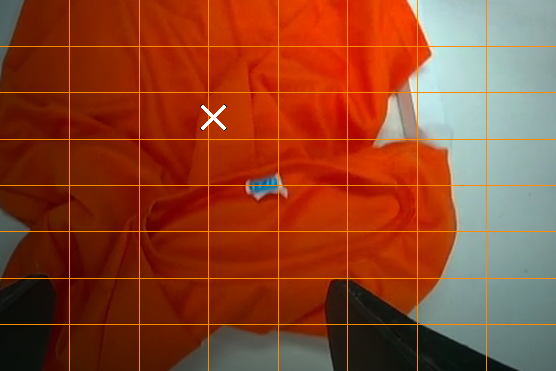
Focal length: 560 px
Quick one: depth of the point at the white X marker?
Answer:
The depth is 42.1 cm.
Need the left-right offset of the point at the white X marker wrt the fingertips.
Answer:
0.9 cm to the right to line up with the point at the white X marker.
